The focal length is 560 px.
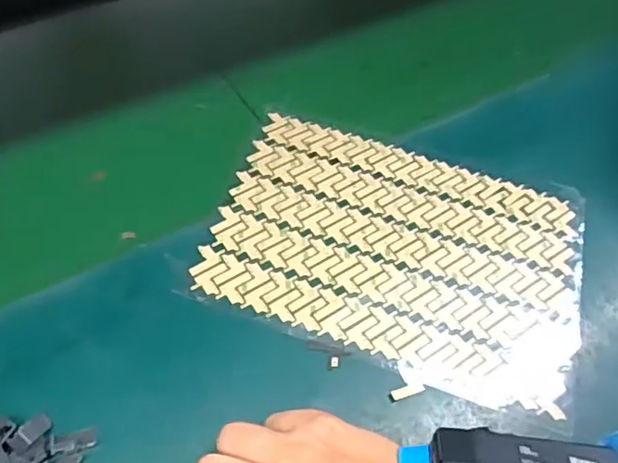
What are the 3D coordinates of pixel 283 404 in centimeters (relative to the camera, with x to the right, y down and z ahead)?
(-1.5, 9.8, 31.5)

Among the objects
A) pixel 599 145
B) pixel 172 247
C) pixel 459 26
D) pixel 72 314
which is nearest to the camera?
pixel 72 314

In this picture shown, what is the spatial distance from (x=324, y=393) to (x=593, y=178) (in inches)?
10.55

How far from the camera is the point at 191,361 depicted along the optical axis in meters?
0.324

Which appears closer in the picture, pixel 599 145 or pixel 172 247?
pixel 172 247

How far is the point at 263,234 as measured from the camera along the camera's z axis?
14.73 inches

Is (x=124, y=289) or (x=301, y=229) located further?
(x=301, y=229)

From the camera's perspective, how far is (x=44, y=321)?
12.61 inches

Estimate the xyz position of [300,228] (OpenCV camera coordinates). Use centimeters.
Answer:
(-0.6, -0.2, 38.1)

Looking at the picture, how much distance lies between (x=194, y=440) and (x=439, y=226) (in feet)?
0.711

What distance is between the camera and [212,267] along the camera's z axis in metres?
0.356

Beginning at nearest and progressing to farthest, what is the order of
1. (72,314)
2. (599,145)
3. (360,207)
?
(72,314) < (360,207) < (599,145)

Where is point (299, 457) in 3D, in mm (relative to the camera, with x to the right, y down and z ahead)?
(-5, 104, 256)

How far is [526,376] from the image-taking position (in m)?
0.345

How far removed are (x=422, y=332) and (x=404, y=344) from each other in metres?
0.015

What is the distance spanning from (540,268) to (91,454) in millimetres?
304

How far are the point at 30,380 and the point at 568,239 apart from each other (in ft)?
1.187

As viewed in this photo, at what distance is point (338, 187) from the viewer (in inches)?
15.88

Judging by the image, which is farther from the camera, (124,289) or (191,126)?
(191,126)

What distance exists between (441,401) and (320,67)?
298 mm

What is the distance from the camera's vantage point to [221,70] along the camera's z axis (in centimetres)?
47.5

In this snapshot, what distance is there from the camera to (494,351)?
1.149 ft

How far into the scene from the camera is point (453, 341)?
35.2cm
